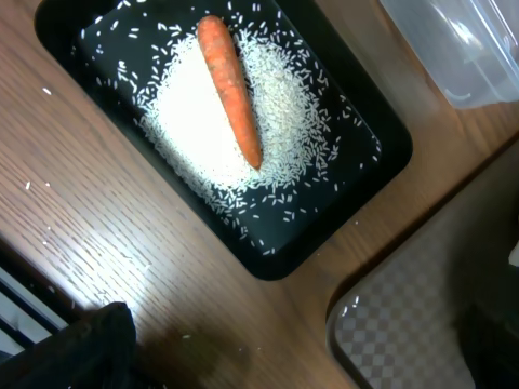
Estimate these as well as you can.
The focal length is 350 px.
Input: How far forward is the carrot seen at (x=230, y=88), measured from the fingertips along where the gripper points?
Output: Roughly 22.9 cm.
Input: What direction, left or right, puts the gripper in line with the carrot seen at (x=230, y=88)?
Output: Left.
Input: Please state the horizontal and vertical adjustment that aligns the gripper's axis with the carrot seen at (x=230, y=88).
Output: 5.2 cm left and 2.4 cm up.
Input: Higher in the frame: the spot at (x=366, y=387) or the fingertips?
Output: The fingertips.
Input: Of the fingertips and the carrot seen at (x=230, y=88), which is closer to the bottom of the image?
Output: The fingertips.
